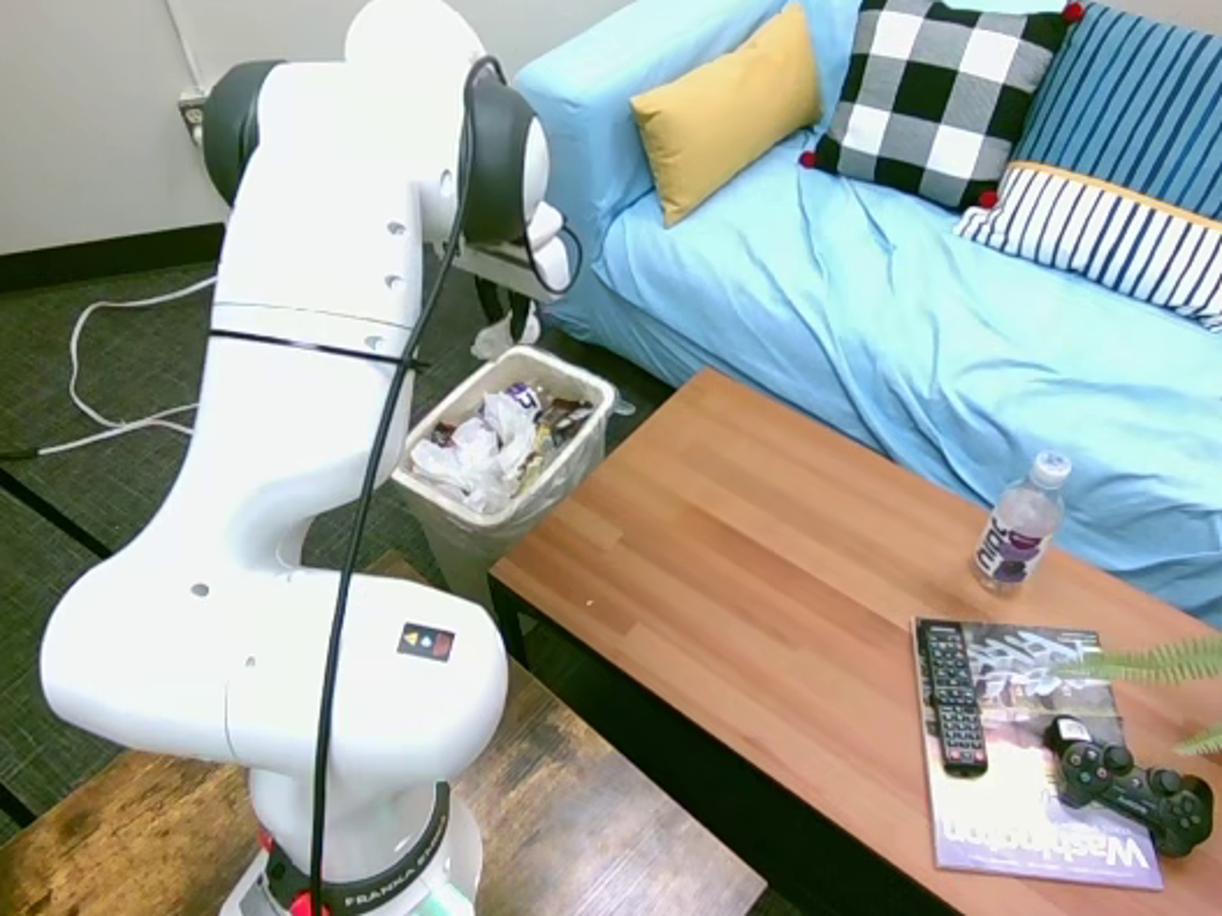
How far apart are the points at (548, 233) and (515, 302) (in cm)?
13.0
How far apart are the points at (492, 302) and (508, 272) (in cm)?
8.1
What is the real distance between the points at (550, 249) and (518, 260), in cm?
5.0
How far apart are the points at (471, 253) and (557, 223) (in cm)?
13.6
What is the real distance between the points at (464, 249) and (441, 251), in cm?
4.8
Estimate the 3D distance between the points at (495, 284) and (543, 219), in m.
0.144
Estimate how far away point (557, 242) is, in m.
1.090
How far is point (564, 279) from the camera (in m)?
1.110
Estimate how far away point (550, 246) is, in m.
1.082
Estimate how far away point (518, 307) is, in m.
1.169
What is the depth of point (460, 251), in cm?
115.9
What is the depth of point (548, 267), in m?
1.079
